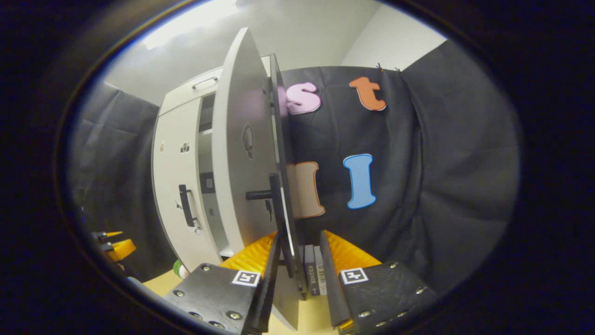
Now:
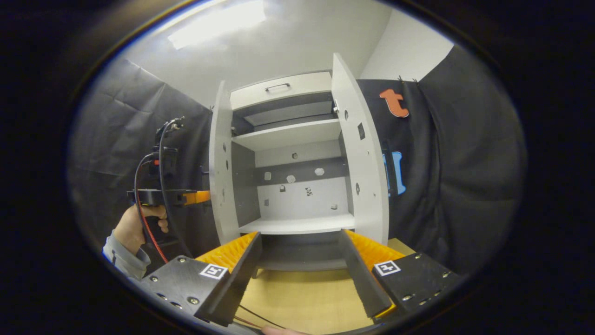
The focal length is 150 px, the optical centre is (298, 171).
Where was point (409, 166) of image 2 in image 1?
[382, 170]
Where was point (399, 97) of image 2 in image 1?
[375, 87]
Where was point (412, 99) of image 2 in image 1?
[391, 90]
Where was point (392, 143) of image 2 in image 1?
[362, 142]
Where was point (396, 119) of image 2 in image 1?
[368, 113]
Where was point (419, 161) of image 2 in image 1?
[396, 164]
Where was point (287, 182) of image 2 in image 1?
hidden
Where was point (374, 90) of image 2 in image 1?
[346, 79]
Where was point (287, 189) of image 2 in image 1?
hidden
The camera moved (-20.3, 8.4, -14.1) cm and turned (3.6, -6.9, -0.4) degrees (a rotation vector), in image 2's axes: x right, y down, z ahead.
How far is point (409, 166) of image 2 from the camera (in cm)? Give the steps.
Match in image 1: (382, 170)
Lens distortion: too large to triangulate
Depth by eye ~ 80.1 cm
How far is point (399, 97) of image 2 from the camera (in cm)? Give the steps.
Match in image 1: (375, 87)
Lens distortion: too large to triangulate
Depth by eye ~ 82.6 cm
